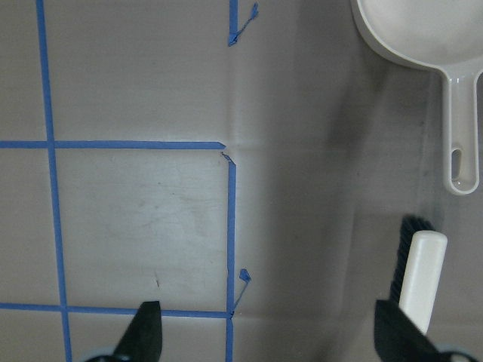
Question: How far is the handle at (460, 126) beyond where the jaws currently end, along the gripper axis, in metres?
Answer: approx. 0.203 m

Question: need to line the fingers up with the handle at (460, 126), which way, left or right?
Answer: right

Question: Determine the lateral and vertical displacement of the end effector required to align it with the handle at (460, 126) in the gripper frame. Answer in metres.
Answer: 0.208 m right; 0.094 m up

